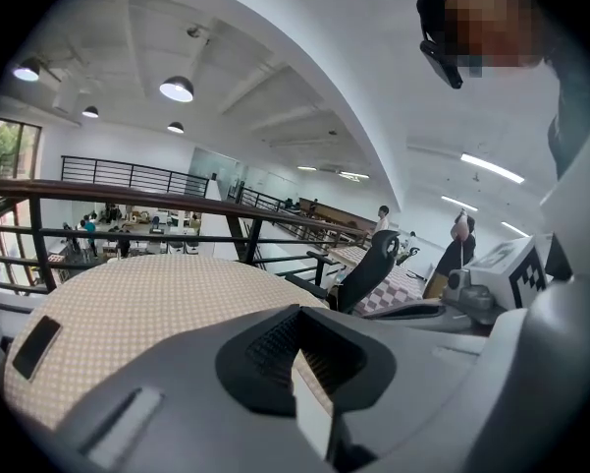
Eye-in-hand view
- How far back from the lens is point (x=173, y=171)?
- Looks like 474.7 centimetres.
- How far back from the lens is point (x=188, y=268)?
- Looks like 52.9 centimetres.
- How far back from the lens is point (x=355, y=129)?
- Looks like 148.9 centimetres.
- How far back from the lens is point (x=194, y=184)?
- Looks like 583.6 centimetres.
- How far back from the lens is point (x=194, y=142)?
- Looks like 493.4 centimetres.
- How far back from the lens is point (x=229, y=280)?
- Looks like 56.7 centimetres.
